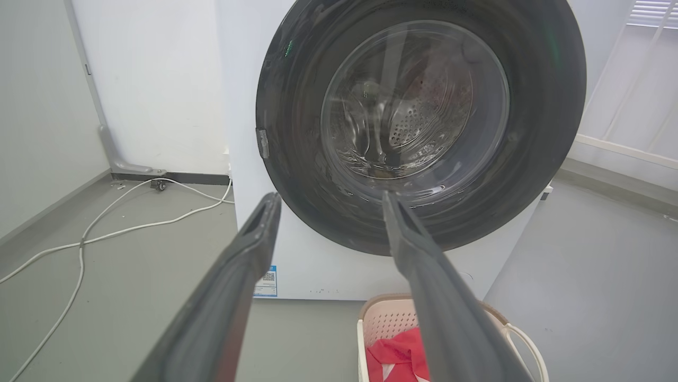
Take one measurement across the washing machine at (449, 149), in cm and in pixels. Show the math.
Real size ≈ 56.0 cm
Opposite edges: (229, 149), (568, 149)
Size in the image = 568 − 229 = 339 px
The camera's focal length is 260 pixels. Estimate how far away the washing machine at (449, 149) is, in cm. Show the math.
Depth = focal length × real size ÷ size in the image = 260 × 56.0 ÷ 339 = 42.9 cm
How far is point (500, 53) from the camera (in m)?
0.36
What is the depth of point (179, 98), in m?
0.98
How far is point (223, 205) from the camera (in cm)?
104.7
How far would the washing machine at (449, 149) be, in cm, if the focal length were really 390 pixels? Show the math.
Depth = focal length × real size ÷ size in the image = 390 × 56.0 ÷ 339 = 64.4 cm
